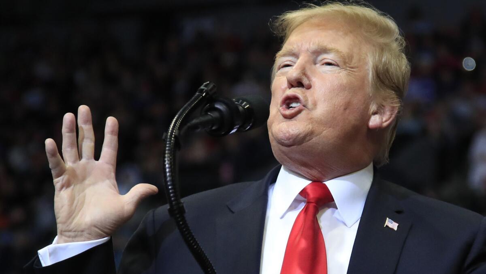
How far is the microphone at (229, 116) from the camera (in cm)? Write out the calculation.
Edge pixels: (185, 124), (267, 119)
Real size across the view ≈ 11.4 cm
Size in pixels = √((267 − 185)² + (124 − 119)²) = 82 px
Focal length ≈ 2870 px
Distance from the camera = focal length × real size ÷ size in pixels = 2870 × 11.4 ÷ 82 = 399.0 cm
